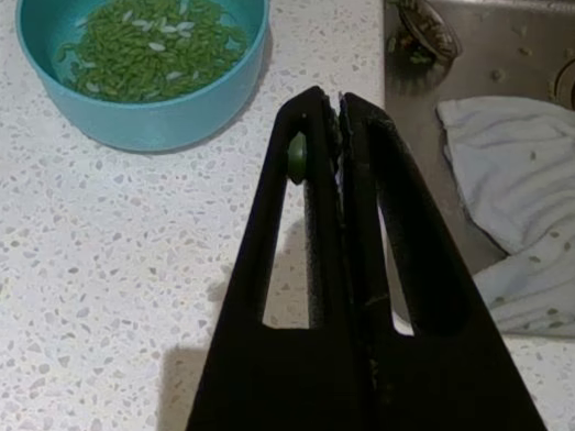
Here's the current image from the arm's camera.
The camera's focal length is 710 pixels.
**Question:** What's the camera depth reading for pixel (x=163, y=373)? Reply in plain English.
**Answer:** I'd say 29.4 centimeters.

**Question:** What's the depth to pixel (x=361, y=46)? Reply in plain English.
**Answer:** I'd say 37.0 centimeters.

**Question:** how far pixel (x=152, y=244) from pixel (x=163, y=373)
Reply in plain English.
**Answer:** roughly 5.7 centimeters

**Question:** Compute the depth of pixel (x=152, y=244) in camera coordinates. Reply in plain English.
**Answer:** Its depth is about 31.7 centimeters.

**Question:** Give an estimate of the distance between pixel (x=216, y=117) and pixel (x=95, y=284). Reply in plain English.
**Answer:** Just about 9.0 centimeters.

**Question:** Please report the distance between the lens and pixel (x=413, y=44). Reply in plain English.
**Answer:** About 63.6 centimeters.

**Question:** how far away is pixel (x=95, y=284) from the camera in this shot
Reply in plain English.
**Answer:** 30.8 centimeters or so.

